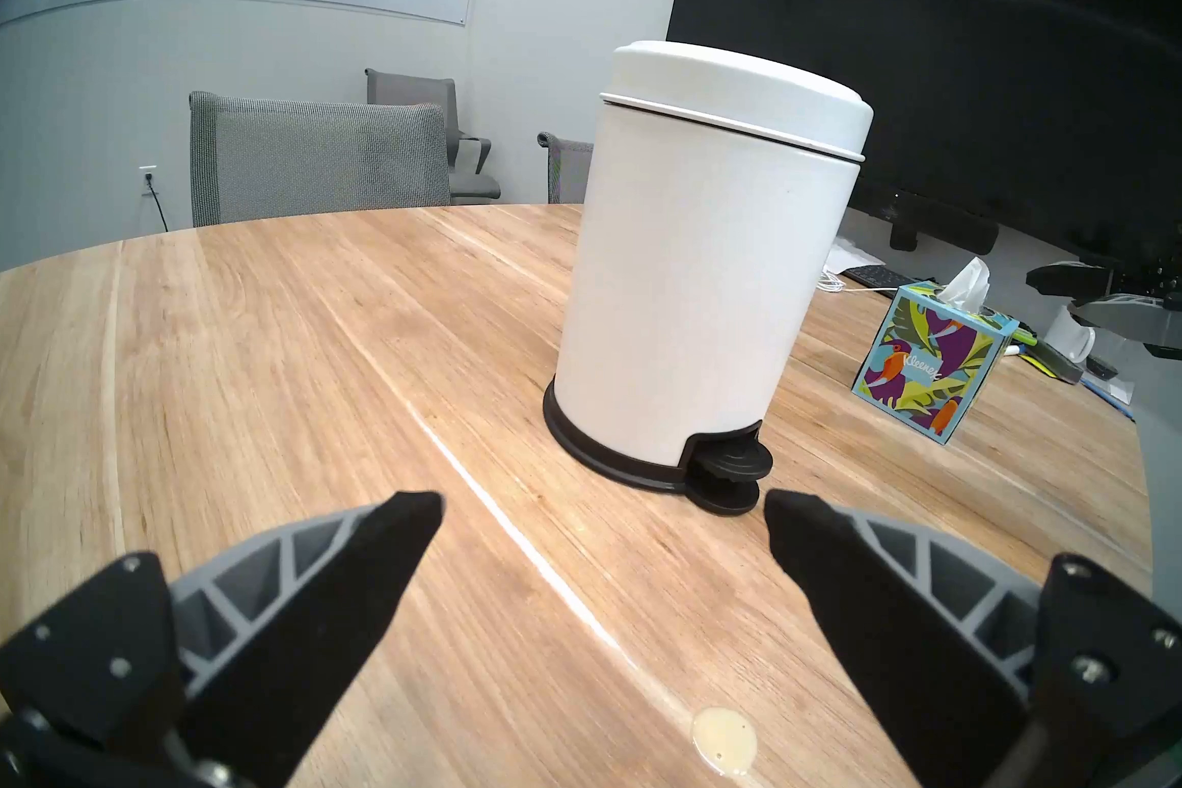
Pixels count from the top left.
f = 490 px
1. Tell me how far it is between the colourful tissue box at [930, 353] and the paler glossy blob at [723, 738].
42.3 cm.
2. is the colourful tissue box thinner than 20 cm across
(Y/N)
Y.
